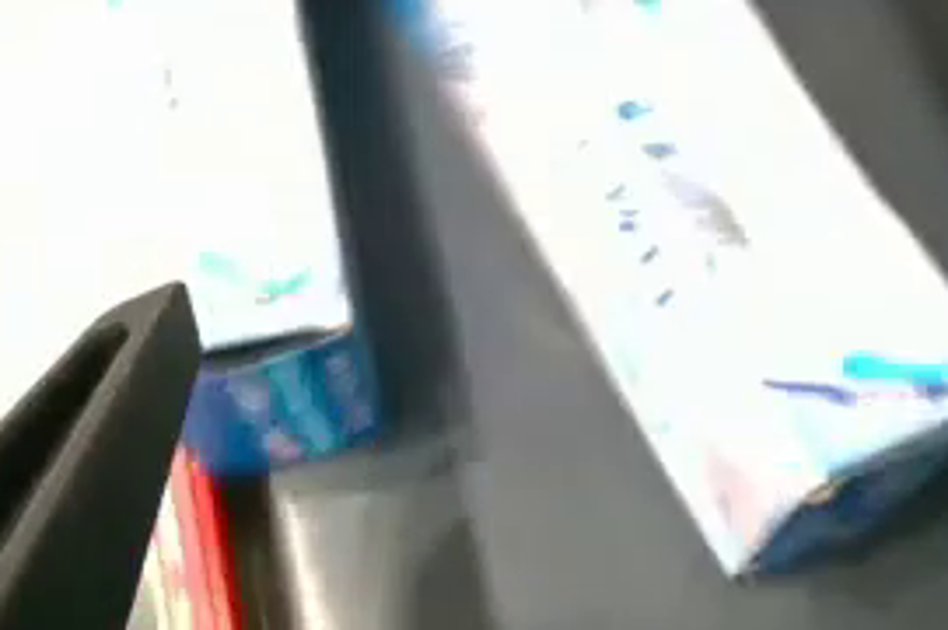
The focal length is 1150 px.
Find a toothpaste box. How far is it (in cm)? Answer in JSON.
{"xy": [802, 362], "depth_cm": 15.5}
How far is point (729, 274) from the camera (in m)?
0.163
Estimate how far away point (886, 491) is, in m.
0.166
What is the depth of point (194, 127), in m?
0.165
